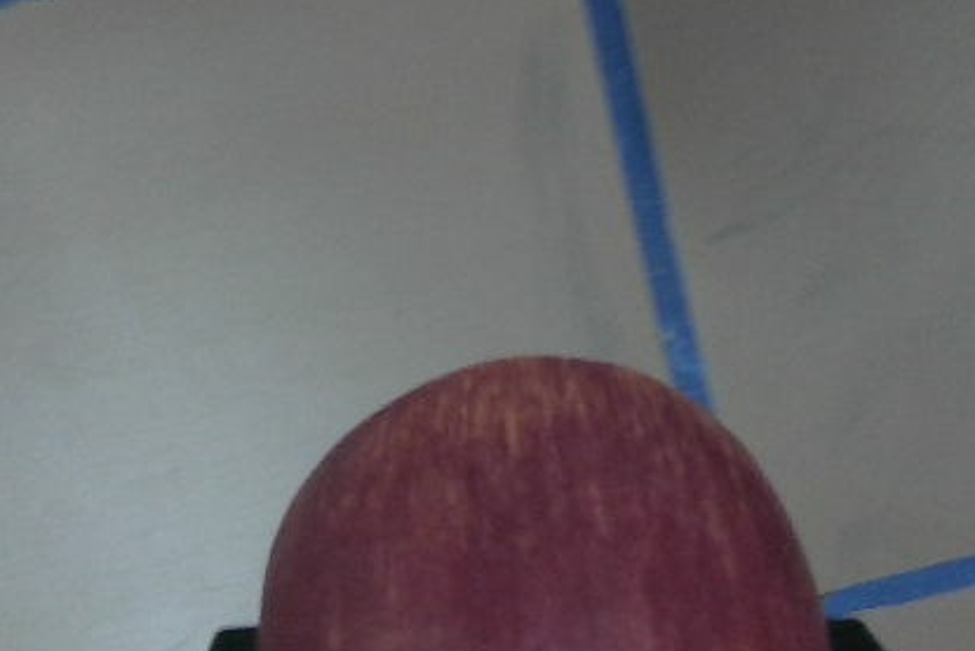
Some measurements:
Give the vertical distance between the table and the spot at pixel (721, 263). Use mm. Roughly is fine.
approx. 0 mm
